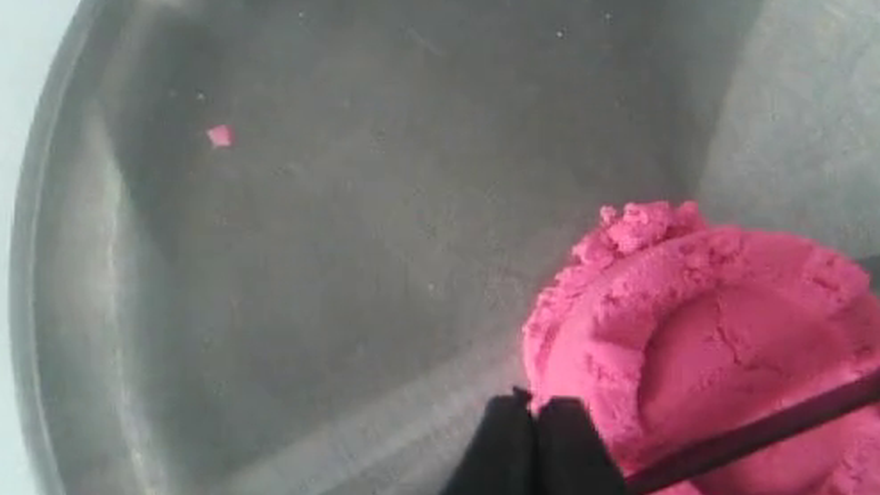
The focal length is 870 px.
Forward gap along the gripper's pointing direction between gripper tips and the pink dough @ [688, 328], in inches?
1.8 inches
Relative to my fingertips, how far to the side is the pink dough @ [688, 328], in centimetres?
2.8 centimetres to the right
